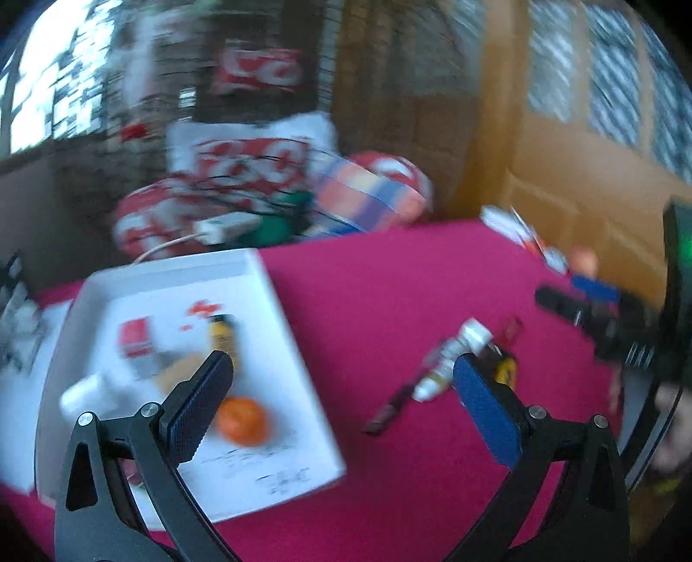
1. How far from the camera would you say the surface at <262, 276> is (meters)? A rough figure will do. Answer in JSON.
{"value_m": 0.29}
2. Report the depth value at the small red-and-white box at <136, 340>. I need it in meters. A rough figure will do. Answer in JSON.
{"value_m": 0.17}
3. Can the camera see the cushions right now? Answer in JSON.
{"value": true}
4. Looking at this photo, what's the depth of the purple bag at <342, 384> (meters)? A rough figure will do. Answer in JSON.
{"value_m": null}
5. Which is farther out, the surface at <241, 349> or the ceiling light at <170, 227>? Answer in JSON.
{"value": null}
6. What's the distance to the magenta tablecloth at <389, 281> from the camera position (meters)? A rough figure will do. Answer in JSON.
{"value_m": 0.38}
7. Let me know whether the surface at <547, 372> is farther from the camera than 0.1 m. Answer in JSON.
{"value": true}
